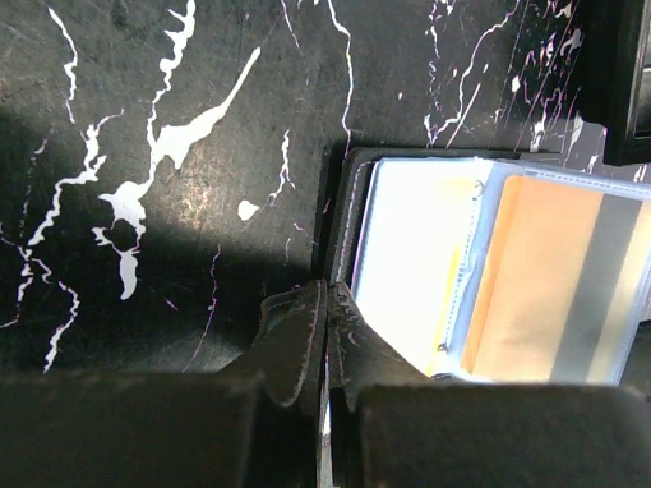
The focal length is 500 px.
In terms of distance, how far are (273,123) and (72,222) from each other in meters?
0.05

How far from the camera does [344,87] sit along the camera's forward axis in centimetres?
13.7

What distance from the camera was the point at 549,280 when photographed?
7.58 inches

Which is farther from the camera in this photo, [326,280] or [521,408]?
[326,280]

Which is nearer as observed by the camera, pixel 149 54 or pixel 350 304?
pixel 149 54

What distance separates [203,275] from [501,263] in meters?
0.13

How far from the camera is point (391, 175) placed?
0.15 metres

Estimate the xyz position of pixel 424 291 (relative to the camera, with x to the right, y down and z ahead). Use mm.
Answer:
(37, 18, 186)

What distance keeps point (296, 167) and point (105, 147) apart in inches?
2.00

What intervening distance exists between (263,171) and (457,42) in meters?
0.09

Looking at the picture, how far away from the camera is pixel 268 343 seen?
0.317 ft

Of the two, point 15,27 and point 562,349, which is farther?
point 562,349

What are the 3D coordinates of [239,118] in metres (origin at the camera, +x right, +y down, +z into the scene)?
(-0.020, -0.030, 0.117)

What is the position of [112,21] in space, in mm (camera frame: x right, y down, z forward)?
(-40, -42, 92)

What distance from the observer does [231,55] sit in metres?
0.11

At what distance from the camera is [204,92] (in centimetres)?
11.0

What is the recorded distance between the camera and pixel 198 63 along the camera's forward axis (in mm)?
106

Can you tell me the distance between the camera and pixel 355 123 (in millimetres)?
145

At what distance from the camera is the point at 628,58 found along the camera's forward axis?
0.673ft

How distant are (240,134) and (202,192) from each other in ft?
0.05

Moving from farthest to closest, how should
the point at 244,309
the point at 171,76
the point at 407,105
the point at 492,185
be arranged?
the point at 492,185 → the point at 407,105 → the point at 244,309 → the point at 171,76

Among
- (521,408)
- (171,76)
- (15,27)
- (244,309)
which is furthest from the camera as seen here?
(244,309)

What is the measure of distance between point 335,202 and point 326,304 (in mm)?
37
